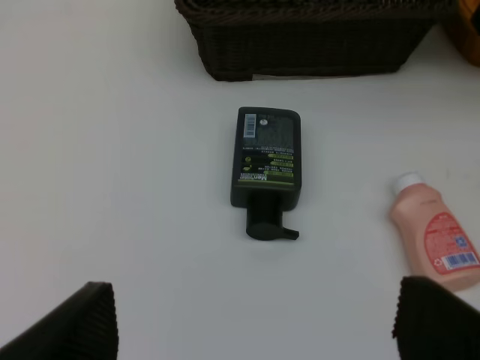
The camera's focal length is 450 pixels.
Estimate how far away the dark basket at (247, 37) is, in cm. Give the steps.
Real size ≈ 24.3 cm
Opposite edges: (196, 40), (420, 40)
Size in pixels = 420 − 196 = 224 px
Distance from the camera = focal length × real size ÷ size in pixels = 450 × 24.3 ÷ 224 = 48.8 cm
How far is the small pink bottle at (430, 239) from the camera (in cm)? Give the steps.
Real size ≈ 11.5 cm
Opposite edges: (395, 182), (461, 289)
Size in pixels = √((461 − 395)² + (289 − 182)²) = 126 px
Distance from the camera = focal length × real size ÷ size in pixels = 450 × 11.5 ÷ 126 = 41.1 cm
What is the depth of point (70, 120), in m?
0.477
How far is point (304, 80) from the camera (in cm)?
53.6
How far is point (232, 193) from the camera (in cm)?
41.3
